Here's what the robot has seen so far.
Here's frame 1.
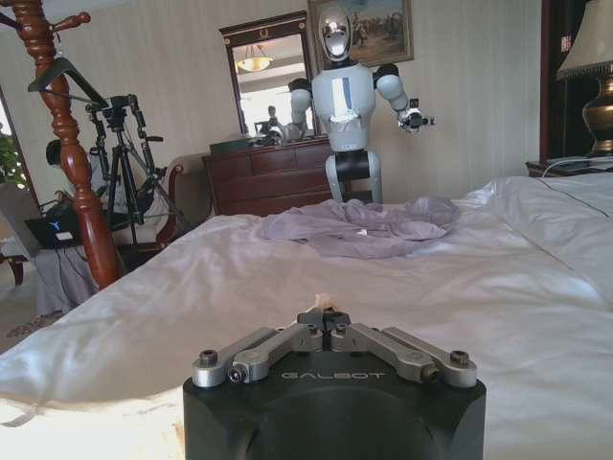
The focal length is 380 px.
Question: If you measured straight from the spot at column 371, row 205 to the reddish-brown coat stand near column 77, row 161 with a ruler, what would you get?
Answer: 0.98 metres

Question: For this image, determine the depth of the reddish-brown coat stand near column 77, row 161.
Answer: 1.19 metres

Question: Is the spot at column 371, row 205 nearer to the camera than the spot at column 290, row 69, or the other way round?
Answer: the spot at column 371, row 205

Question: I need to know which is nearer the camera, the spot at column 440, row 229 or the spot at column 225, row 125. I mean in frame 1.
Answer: the spot at column 440, row 229

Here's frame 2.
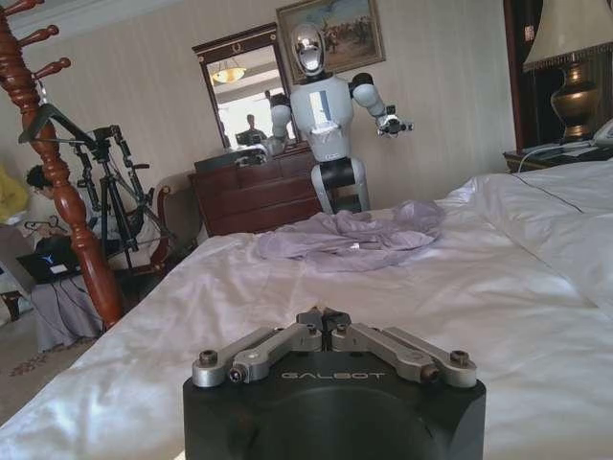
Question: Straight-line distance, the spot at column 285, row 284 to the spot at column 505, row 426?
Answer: 0.64 metres

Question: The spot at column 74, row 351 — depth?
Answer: 2.41 metres

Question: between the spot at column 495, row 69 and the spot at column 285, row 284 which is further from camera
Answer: the spot at column 495, row 69

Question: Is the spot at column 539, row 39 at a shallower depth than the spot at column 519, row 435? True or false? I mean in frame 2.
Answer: false

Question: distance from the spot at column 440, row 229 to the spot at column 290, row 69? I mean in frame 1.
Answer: 2.72 metres

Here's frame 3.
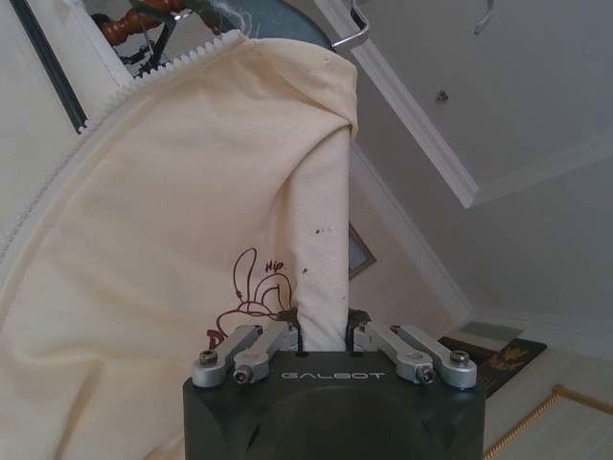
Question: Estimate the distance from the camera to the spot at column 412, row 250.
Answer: 3.46 metres

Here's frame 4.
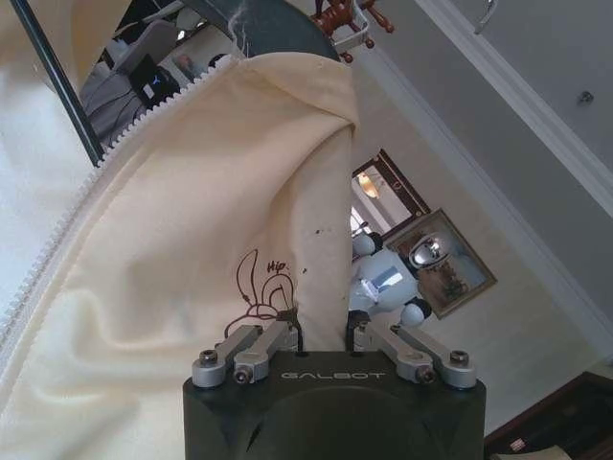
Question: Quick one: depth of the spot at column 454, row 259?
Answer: 3.36 metres

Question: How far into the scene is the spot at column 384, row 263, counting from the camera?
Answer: 1.85 metres

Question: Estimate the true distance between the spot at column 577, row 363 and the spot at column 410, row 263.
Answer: 2.35 metres

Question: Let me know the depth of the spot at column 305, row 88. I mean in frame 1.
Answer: 1.78 metres

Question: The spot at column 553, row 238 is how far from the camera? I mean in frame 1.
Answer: 0.78 metres

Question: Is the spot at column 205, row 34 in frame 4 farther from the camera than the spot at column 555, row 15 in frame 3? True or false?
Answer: true

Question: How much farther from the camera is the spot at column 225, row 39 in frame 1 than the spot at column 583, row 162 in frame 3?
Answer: 1.56 metres

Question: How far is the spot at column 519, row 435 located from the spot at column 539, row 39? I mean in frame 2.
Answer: 2.15 metres

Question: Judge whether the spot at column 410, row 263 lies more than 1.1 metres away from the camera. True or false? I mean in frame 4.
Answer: true

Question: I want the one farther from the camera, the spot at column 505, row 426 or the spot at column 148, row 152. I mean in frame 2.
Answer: the spot at column 148, row 152

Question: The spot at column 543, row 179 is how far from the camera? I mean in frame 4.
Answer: 2.72 metres

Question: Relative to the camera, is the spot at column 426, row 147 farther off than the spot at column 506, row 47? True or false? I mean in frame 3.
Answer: true

